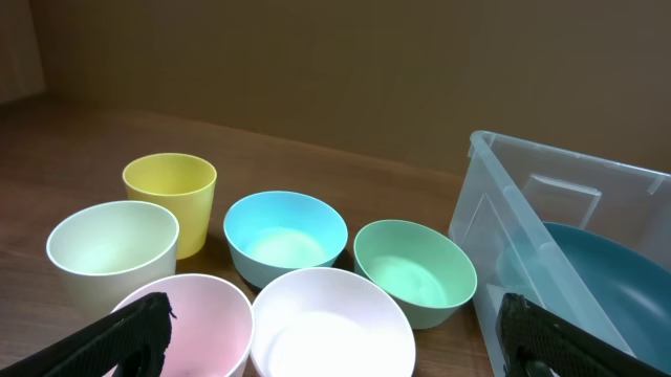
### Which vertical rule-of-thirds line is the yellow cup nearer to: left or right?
left

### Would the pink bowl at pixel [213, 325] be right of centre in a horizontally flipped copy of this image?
yes

